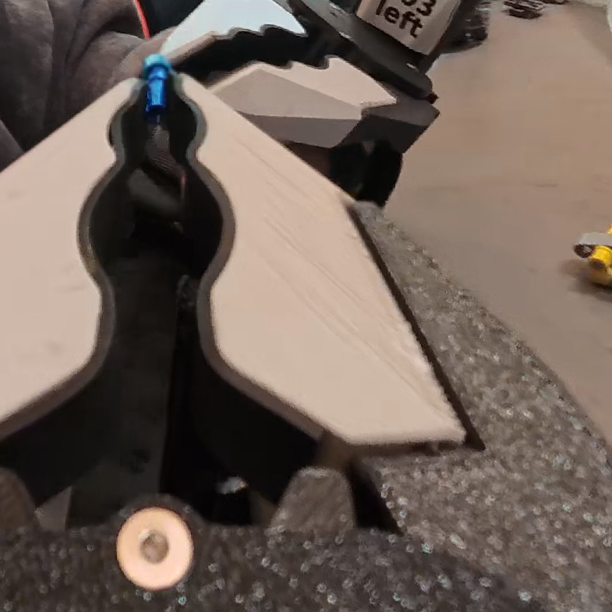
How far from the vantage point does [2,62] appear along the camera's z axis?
34.4 centimetres

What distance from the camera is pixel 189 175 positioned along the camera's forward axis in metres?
0.10

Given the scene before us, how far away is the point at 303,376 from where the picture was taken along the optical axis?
7.6 cm

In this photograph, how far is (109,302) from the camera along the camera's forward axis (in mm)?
78

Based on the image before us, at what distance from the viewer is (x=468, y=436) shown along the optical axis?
0.07 meters

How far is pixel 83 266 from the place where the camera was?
8.0 cm

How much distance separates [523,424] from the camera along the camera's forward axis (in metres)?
0.08

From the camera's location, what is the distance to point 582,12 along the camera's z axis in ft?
1.57

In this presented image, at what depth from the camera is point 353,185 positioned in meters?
0.26

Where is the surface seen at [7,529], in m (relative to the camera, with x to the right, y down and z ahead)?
(-0.027, 0.019, 0.058)
